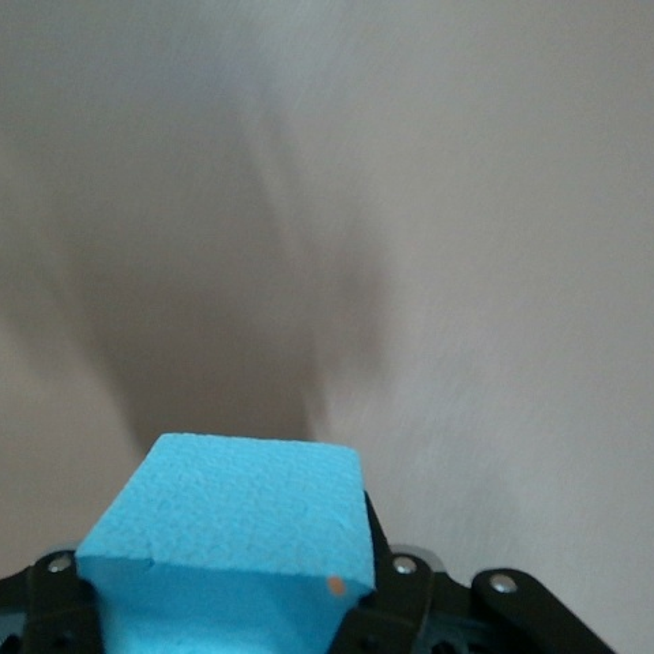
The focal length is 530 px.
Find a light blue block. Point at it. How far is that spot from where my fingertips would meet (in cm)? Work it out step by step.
Where the fingertips would meet: pixel (251, 532), depth ≈ 16.4 cm
Light blue block: pixel (215, 552), depth ≈ 10.1 cm
Forward = object depth - fingertip depth = 10.1 - 16.4 = -6.3 cm
Right of the fingertips ≈ -0.3 cm
Down from the fingertips ≈ -2.0 cm
Total distance = √(forward² + right² + down²) = √((-6.3)² + (-0.3)² + (-2.0)²) = 6.6 cm
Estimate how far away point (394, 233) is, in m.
0.179
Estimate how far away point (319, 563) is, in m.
0.100
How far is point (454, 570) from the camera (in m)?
0.206
